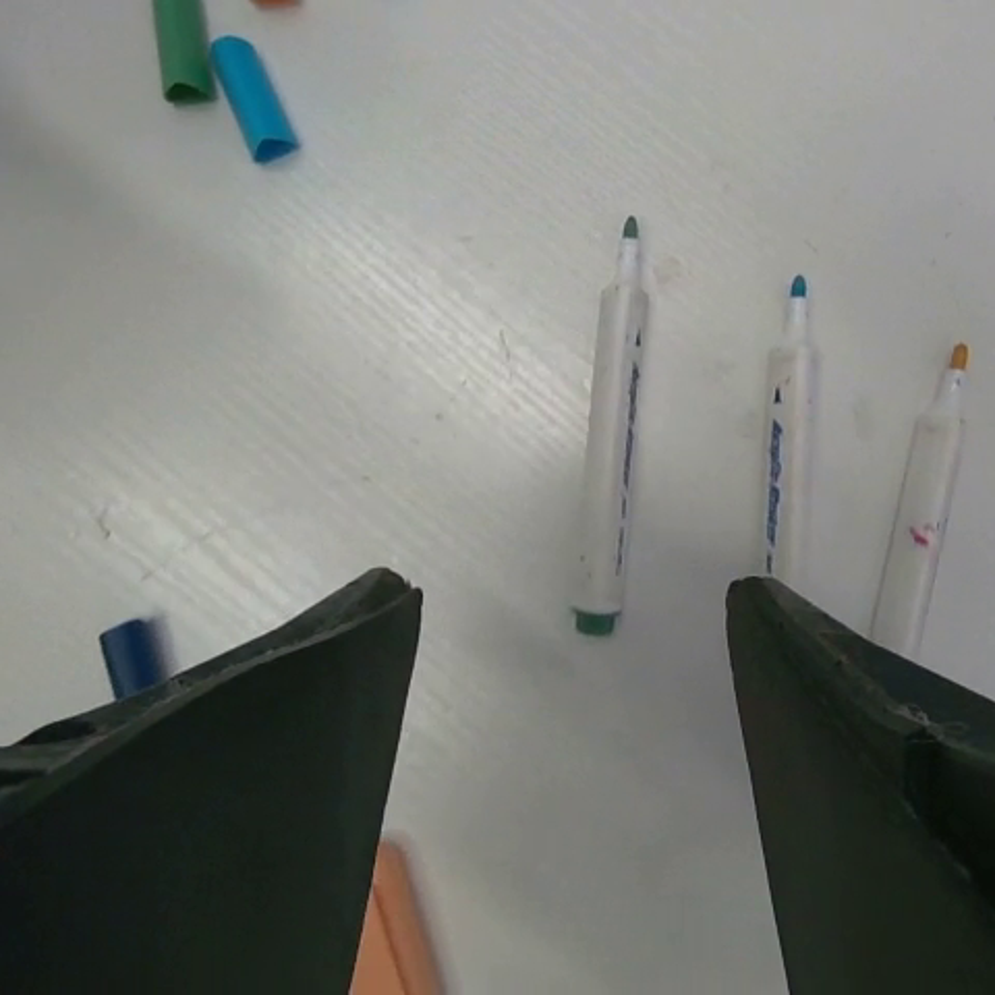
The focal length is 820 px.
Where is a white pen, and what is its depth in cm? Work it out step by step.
Location: (622, 309)
Opposite edges: (594, 635), (630, 218)
Apparent size = √((630 − 594)² + (635 − 218)²) = 419 px
Actual size ≈ 11.2 cm
Depth = focal length × actual size ÷ apparent size = 820 × 11.2 ÷ 419 = 21.9 cm
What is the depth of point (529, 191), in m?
0.22
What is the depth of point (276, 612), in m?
0.22
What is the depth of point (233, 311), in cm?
22.1
